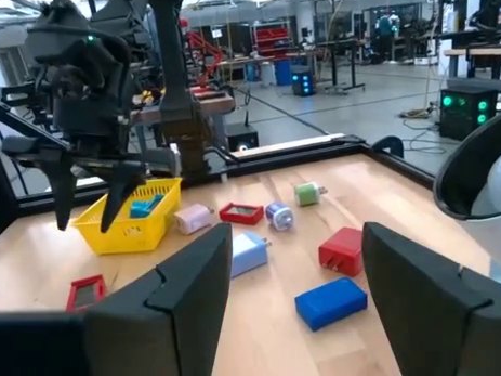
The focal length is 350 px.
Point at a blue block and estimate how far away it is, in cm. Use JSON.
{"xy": [338, 299], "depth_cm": 33.1}
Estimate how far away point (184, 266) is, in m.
0.076
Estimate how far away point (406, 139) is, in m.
3.574
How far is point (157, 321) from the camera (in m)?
0.054
